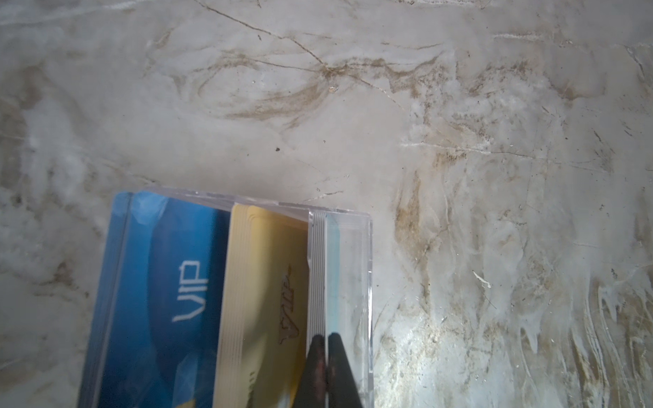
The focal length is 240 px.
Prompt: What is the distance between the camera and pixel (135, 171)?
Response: ~145 millimeters

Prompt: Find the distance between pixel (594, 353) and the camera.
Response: ~194 millimeters

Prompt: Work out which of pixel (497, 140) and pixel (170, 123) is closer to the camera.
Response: pixel (170, 123)

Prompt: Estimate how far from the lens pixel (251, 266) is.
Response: ~96 millimeters

